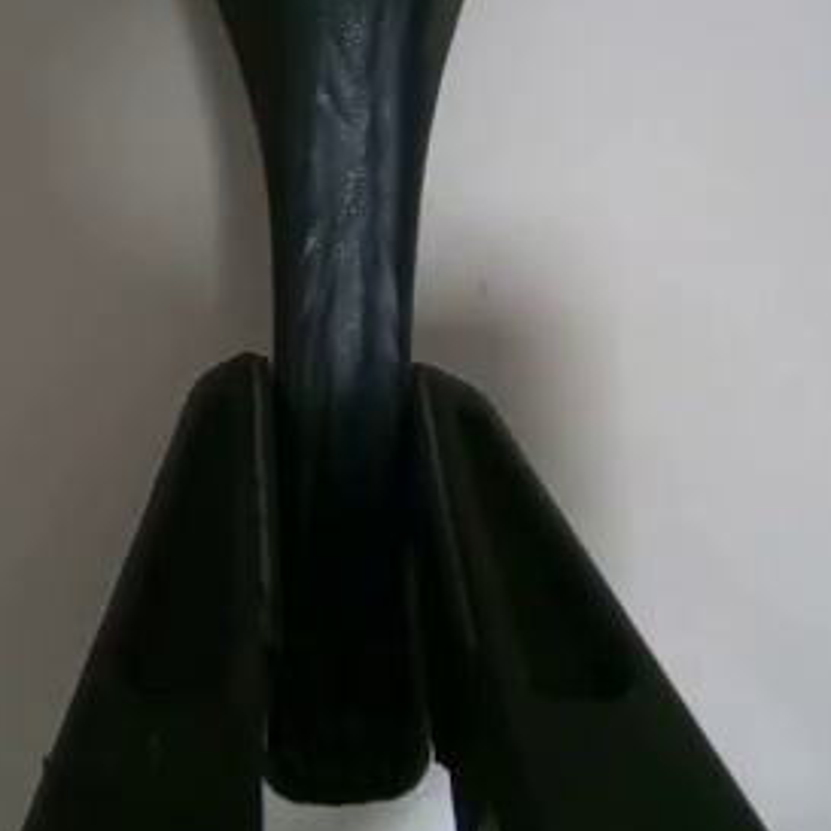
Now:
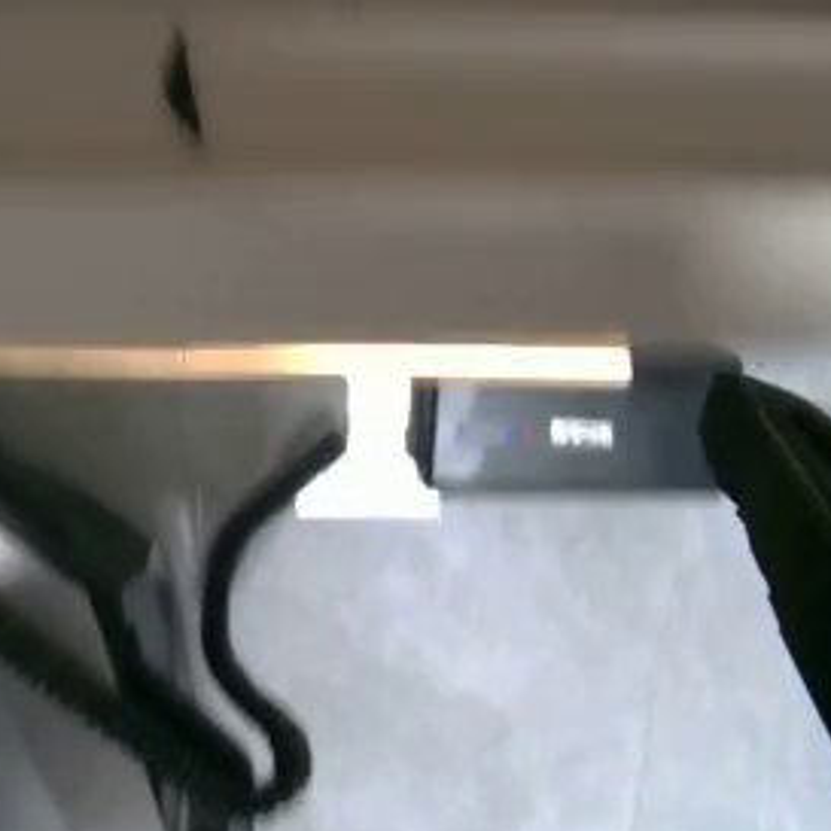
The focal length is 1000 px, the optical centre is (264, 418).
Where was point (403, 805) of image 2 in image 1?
out of view
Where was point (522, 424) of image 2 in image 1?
out of view
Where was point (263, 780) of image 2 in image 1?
out of view
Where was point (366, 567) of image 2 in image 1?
out of view
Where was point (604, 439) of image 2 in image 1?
out of view
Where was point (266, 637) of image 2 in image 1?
out of view
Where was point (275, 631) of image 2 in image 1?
out of view
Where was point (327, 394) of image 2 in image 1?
out of view
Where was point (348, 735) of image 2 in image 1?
out of view
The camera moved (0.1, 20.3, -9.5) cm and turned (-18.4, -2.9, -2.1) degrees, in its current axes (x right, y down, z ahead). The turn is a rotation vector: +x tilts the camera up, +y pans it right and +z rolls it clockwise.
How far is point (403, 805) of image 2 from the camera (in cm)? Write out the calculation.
Same point in image 1: out of view, so can't triangulate
Depth ≈ 82.1 cm
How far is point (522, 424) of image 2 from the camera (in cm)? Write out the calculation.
Same point in image 1: out of view, so can't triangulate
Depth ≈ 65.7 cm
